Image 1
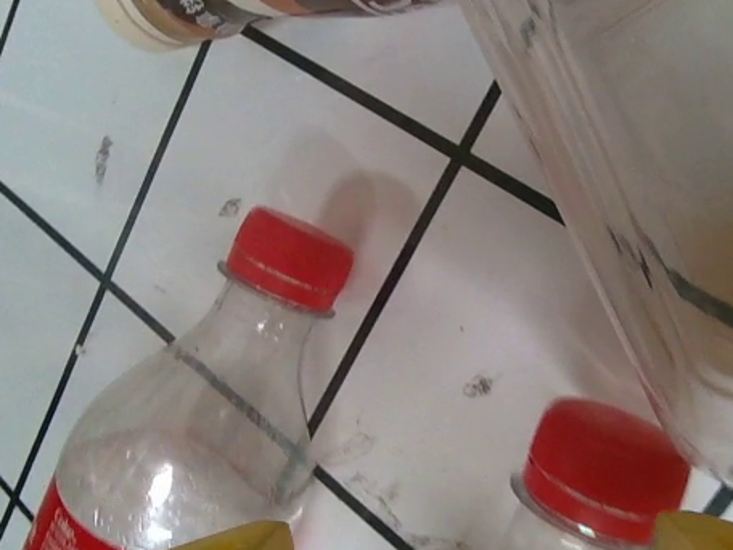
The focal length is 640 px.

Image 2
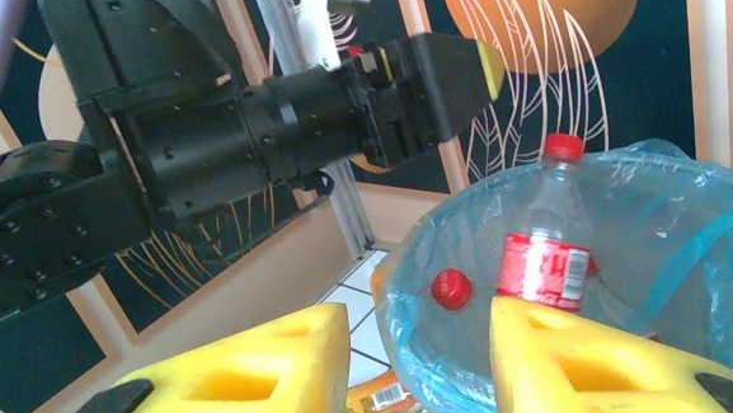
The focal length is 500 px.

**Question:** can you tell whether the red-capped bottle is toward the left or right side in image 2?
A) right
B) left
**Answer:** A) right

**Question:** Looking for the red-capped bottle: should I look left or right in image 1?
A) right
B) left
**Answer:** B) left

